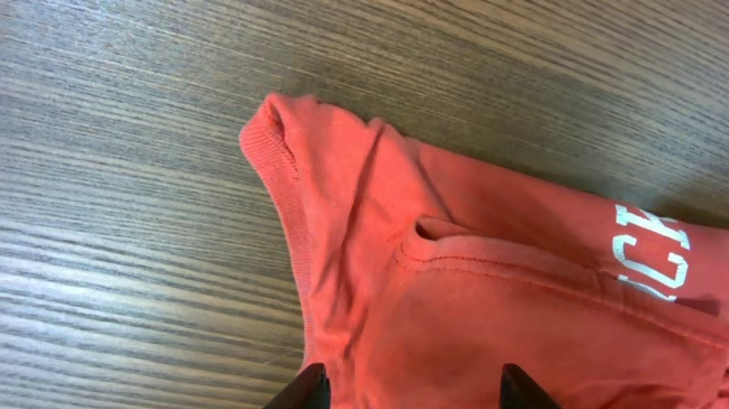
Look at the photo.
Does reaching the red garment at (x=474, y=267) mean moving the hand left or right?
Right
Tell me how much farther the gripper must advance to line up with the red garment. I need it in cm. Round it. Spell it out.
Seven centimetres
